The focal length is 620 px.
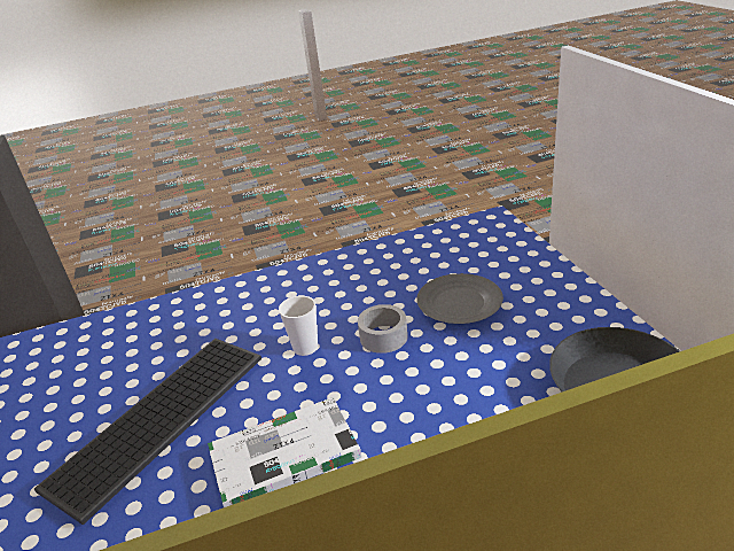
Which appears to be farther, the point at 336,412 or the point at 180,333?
the point at 180,333

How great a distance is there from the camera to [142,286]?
2.709m

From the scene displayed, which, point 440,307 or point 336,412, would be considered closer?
point 336,412

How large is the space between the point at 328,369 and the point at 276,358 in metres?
0.118

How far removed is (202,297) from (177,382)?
313 mm

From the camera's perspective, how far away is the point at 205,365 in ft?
4.073

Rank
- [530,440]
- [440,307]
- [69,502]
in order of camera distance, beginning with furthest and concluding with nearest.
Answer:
[440,307] > [69,502] > [530,440]

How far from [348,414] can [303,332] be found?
7.86 inches

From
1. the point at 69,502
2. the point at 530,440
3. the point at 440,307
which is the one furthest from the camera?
the point at 440,307

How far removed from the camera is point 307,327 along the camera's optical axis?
121.9cm

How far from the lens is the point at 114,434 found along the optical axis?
1109mm

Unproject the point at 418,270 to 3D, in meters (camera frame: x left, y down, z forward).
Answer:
(-0.122, -0.012, 1.479)

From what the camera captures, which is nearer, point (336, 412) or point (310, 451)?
point (310, 451)

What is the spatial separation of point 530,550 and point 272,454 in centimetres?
48.8

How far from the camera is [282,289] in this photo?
1.472 meters

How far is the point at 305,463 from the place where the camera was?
100.0 centimetres

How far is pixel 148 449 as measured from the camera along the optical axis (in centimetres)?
107.0

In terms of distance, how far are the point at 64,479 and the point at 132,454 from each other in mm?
111

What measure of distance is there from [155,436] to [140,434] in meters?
0.031

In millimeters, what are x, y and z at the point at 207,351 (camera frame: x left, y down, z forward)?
(332, 158, 1280)

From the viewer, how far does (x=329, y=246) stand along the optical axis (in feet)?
9.270

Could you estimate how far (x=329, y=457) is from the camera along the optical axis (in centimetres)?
100.4

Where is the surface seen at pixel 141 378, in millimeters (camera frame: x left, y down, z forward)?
(459, 209, 1257)
